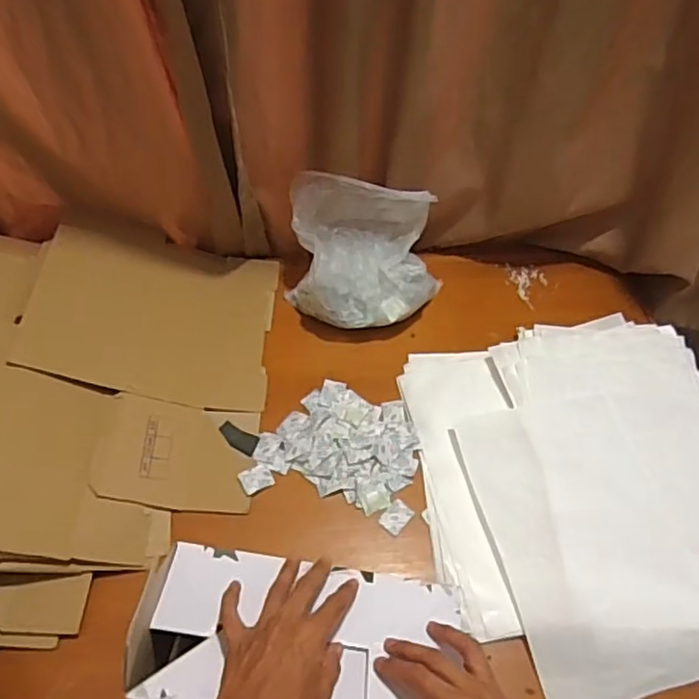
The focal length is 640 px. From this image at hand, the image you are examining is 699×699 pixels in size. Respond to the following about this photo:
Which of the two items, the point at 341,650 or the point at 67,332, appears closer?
the point at 341,650

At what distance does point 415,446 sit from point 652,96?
515 millimetres

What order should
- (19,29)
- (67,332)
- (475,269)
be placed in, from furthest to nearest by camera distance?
1. (475,269)
2. (67,332)
3. (19,29)

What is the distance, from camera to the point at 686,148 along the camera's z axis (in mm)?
756

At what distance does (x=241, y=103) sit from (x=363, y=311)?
311mm

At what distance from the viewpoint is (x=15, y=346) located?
0.776 metres

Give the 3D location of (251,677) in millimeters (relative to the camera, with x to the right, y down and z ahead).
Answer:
(-75, 251, 486)

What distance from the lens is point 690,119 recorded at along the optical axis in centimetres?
72.6

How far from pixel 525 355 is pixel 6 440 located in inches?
25.56

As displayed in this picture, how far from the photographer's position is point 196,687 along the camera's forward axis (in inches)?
20.72

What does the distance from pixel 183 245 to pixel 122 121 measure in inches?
10.09

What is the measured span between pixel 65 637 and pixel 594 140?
849mm

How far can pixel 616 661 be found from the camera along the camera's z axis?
2.183 ft

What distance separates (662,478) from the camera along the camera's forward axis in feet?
2.553

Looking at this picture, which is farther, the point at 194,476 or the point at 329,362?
the point at 329,362

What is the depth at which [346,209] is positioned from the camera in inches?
34.83

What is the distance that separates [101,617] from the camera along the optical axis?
696mm

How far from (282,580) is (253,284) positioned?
19.94 inches

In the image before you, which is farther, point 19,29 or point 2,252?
point 2,252

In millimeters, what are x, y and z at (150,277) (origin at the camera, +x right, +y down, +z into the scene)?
(-288, -104, 926)

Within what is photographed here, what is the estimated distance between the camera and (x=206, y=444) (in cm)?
79.8

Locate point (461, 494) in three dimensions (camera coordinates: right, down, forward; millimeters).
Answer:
(136, 175, 767)

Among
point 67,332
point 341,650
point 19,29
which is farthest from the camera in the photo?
point 67,332
